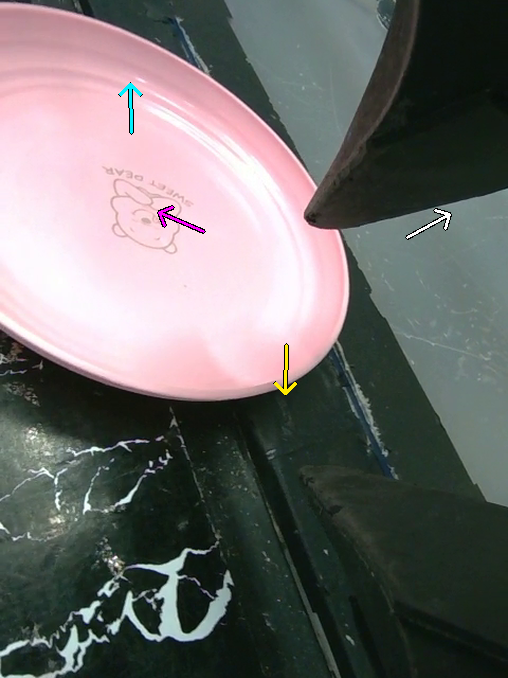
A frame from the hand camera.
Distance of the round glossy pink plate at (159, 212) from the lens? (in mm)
216 mm
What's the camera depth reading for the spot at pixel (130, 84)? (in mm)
235 mm
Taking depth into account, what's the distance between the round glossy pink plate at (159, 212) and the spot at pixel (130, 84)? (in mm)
76 mm
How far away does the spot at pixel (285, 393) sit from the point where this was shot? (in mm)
213 mm
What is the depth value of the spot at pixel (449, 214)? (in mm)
414 mm
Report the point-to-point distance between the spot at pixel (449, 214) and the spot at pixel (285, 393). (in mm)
294 mm
